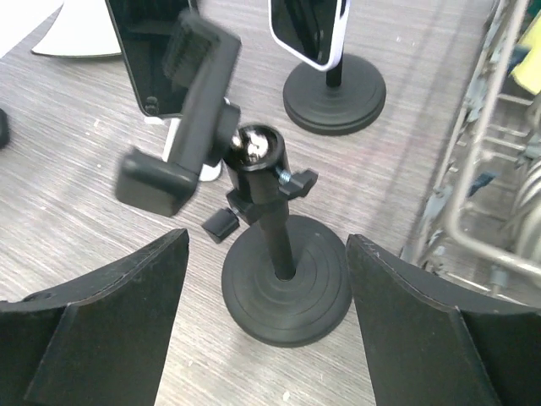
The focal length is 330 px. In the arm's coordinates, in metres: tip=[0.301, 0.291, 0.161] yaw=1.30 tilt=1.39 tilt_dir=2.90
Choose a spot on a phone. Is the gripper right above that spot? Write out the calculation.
Phone: pixel (307, 27)
Going straight down, the gripper lands at: (292, 305)
Offset right in the image ~ 0.026 m
Offset up in the image ~ 0.179 m
Image right, in the arm's axes = (cos(yaw), sin(yaw)) = (cos(1.30), sin(1.30)) = (0.267, 0.964)
Image up, in the arm's axes = (-sin(yaw), cos(yaw)) = (-0.964, 0.267)
Move = offset right * image right + offset up * image up = 0.026 * (0.267, 0.964) + 0.179 * (-0.964, 0.267) = (-0.166, 0.073) m
Goal = tip + move = (0.301, 0.291) + (-0.166, 0.073) = (0.135, 0.364) m
Length of the move = sqrt((-0.166)**2 + 0.073**2) = 0.181 m
Lined up (within 0.02 m)? 0.181 >= 0.02, so no
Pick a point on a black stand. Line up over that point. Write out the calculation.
Black stand: pixel (339, 101)
Going straight down, the gripper lands at: (292, 305)
Offset right in the image ~ 0.054 m
Offset up in the image ~ 0.205 m
Image right, in the arm's axes = (cos(yaw), sin(yaw)) = (cos(1.30), sin(1.30)) = (0.267, 0.964)
Image up, in the arm's axes = (-sin(yaw), cos(yaw)) = (-0.964, 0.267)
Move = offset right * image right + offset up * image up = 0.054 * (0.267, 0.964) + 0.205 * (-0.964, 0.267) = (-0.183, 0.107) m
Goal = tip + move = (0.301, 0.291) + (-0.183, 0.107) = (0.118, 0.398) m
Length of the move = sqrt((-0.183)**2 + 0.107**2) = 0.212 m
Lined up before the move (within 0.02 m)? 0.212 >= 0.02, so no
